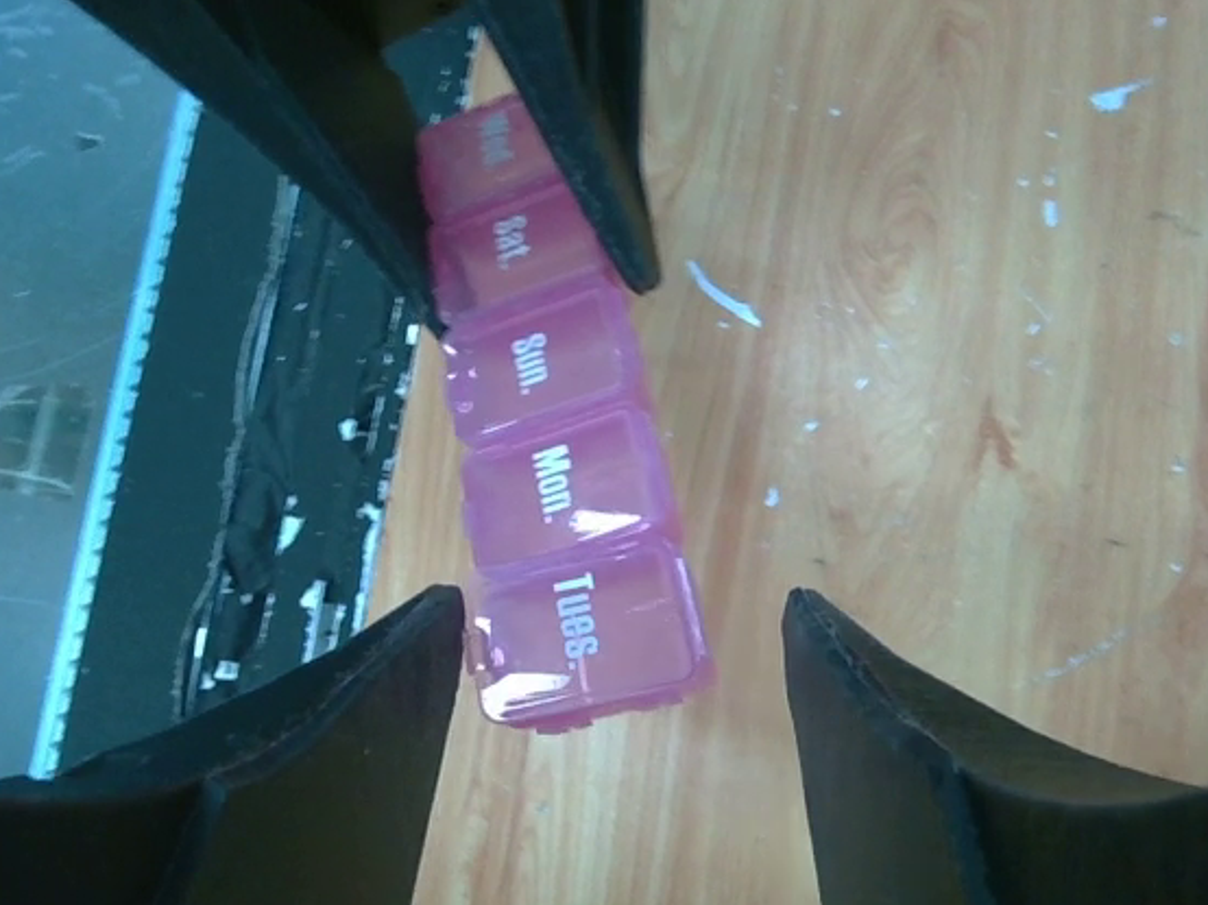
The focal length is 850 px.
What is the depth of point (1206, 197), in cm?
25.6
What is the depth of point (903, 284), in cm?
27.4
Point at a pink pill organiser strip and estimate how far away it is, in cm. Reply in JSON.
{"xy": [585, 635], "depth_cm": 15.1}
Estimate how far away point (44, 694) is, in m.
0.325
